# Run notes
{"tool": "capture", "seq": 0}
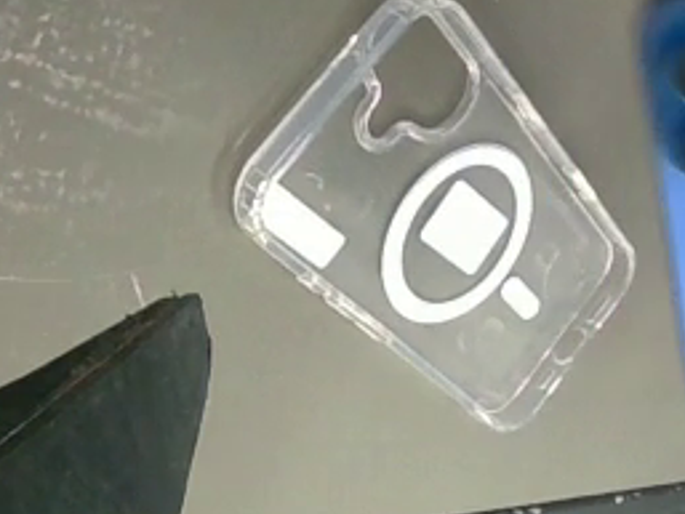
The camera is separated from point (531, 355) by 34 cm.
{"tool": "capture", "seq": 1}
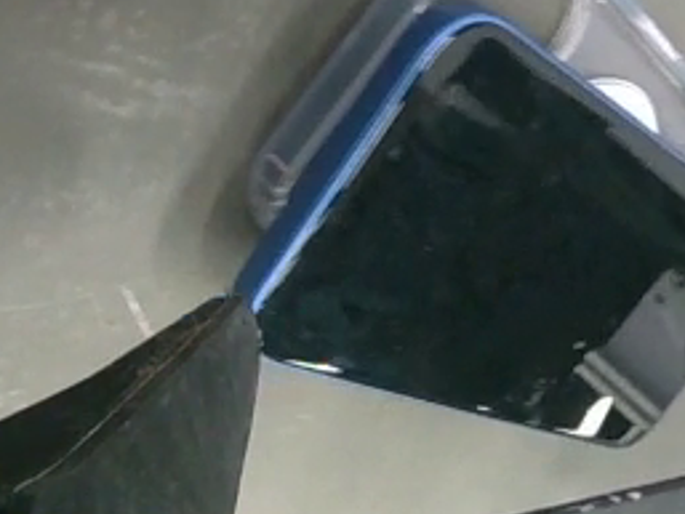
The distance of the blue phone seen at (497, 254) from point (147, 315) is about 6 cm.
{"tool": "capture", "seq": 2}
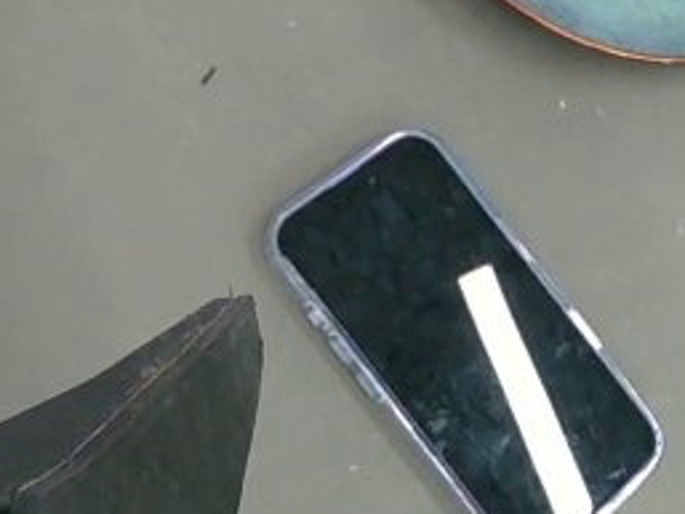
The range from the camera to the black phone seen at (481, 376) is 36 cm.
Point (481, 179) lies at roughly 38 cm from the camera.
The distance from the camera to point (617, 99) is 40 cm.
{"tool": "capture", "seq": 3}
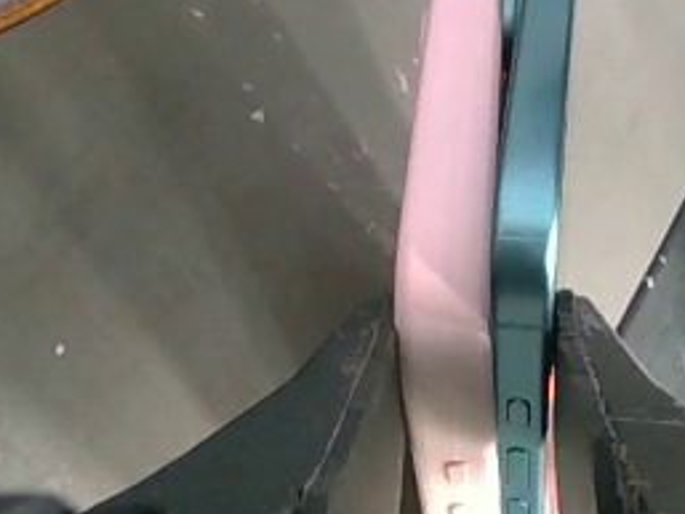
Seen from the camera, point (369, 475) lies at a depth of 10 cm.
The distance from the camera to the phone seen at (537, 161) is 12 cm.
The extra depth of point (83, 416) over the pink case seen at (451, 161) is 4 cm.
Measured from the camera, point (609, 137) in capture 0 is 32 cm away.
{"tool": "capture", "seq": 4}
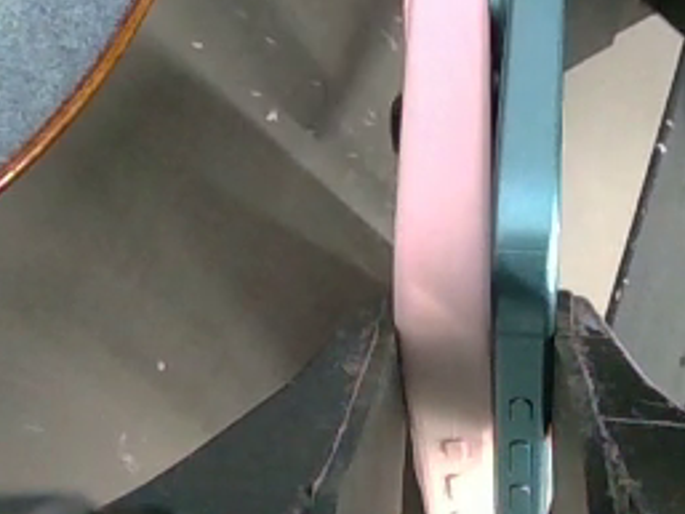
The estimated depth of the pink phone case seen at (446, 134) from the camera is 13 cm.
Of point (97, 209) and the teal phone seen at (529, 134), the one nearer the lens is the teal phone seen at (529, 134).
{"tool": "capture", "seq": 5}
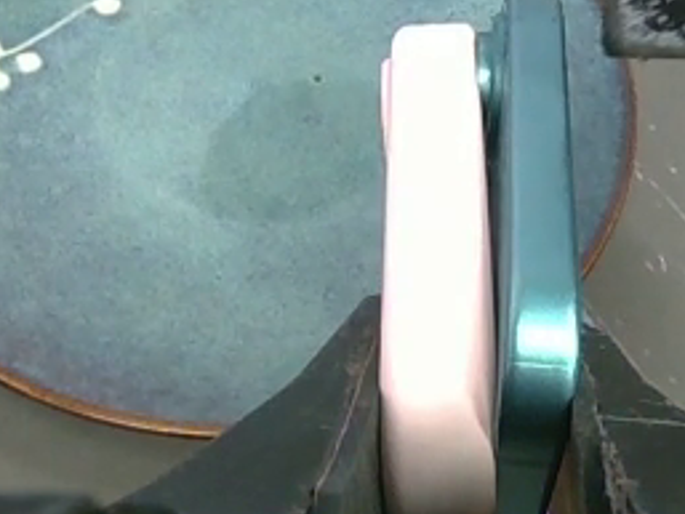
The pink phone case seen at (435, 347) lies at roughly 11 cm from the camera.
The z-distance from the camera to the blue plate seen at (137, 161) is 28 cm.
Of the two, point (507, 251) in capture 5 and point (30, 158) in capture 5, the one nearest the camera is point (507, 251) in capture 5.
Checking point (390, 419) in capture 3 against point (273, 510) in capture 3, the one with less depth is point (273, 510) in capture 3.
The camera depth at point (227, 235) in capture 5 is 27 cm.
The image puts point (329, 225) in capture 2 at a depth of 36 cm.
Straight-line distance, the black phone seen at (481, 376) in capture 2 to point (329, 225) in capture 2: 7 cm.
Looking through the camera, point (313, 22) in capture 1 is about 17 cm away.
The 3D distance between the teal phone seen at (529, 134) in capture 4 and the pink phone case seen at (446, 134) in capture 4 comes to 1 cm.
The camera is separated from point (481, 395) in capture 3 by 13 cm.
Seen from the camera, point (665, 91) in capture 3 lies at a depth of 31 cm.
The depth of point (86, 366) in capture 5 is 24 cm.
